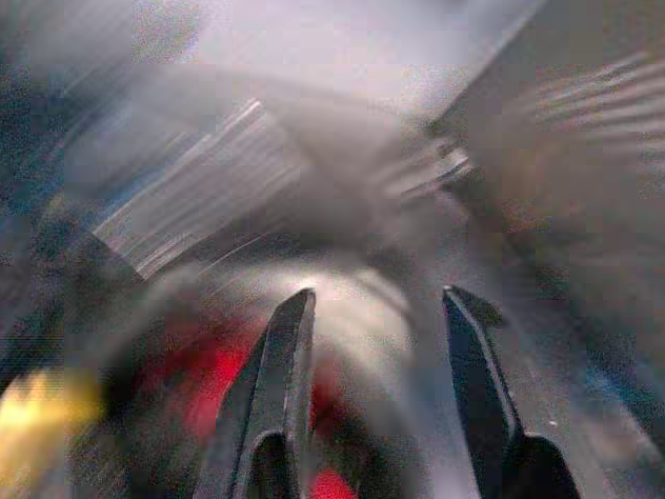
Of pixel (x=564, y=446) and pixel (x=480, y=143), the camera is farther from pixel (x=480, y=143).
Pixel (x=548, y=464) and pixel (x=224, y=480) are 1.9 in apart.
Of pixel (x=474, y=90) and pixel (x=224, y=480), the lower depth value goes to pixel (x=224, y=480).
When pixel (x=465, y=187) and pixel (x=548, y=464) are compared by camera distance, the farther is pixel (x=465, y=187).
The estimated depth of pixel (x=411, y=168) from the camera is 15.5 in.
